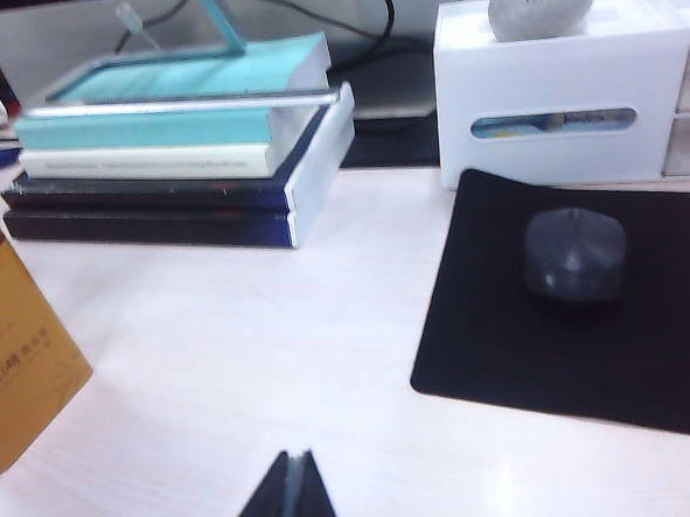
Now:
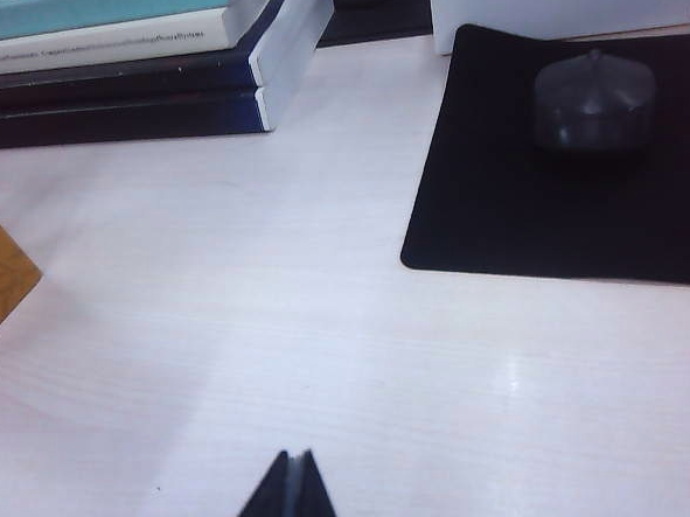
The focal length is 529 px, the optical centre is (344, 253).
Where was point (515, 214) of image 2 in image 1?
[508, 349]
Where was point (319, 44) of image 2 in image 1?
[341, 167]
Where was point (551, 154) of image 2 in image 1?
[540, 295]
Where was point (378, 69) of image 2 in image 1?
[393, 196]
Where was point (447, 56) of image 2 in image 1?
[453, 192]
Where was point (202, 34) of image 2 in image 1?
[246, 164]
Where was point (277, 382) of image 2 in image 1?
hidden
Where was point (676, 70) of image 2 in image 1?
[647, 225]
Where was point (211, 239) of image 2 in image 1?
[245, 349]
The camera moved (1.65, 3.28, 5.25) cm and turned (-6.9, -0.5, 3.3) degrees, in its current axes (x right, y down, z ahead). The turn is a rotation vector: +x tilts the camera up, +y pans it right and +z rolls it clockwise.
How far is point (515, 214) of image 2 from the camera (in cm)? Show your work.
Match in image 1: (508, 349)
Lens distortion: small
Corrected for the turn = (508, 349) rotated by (6.9, 0.5, -3.3) degrees = (514, 275)
Shift in y = 275 − 214 = 61 px
Pixels from centre = 275 − 253 = 22 px
Depth = (focal length × move down − pixels from centre × move ahead) ÷ shift = (529 × 3.28 − 22 × 5.25) ÷ 61 = (1735.12 − 115.5) ÷ 61 = 1619.62 ÷ 61 = 26.6 cm
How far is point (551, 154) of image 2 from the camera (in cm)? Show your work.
Match in image 1: (540, 295)
Lens distortion: small
Corrected for the turn = (540, 295) rotated by (6.9, 0.5, -3.3) degrees = (545, 220)
Shift in y = 220 − 154 = 66 px
Pixels from centre = 220 − 253 = -33 px
Depth = (focal length × move down − pixels from centre × move ahead) ÷ shift = (529 × 3.28 − (-33) × 5.25) ÷ 66 = (1735.12 − (-173.25)) ÷ 66 = 1908.37 ÷ 66 = 28.9 cm
